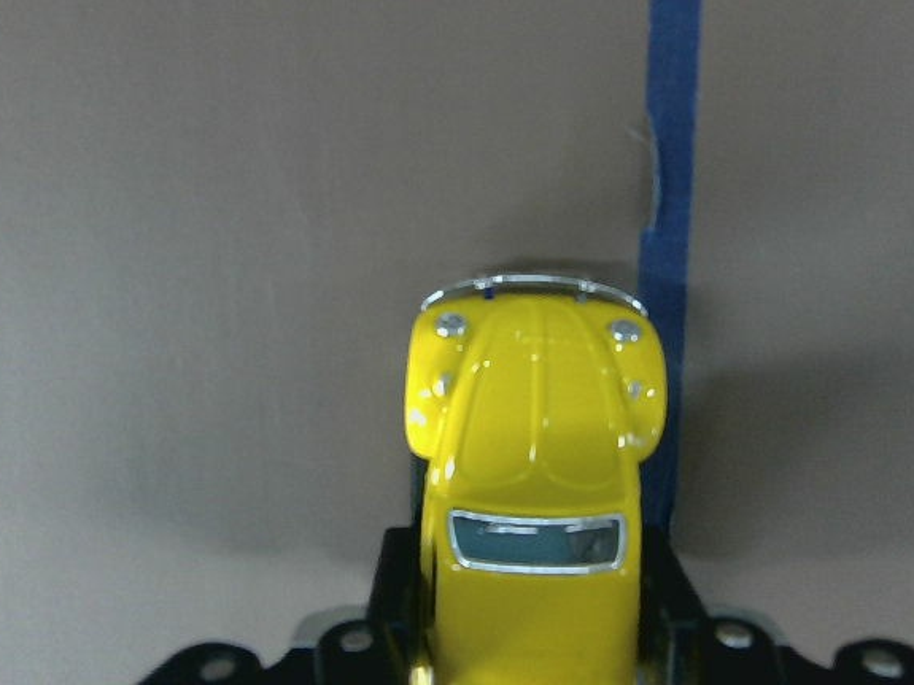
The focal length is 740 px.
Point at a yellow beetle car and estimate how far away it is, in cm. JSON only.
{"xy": [539, 383], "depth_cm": 13.3}
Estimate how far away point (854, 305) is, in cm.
15.1
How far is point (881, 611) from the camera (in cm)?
16.2
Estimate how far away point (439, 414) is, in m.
0.135
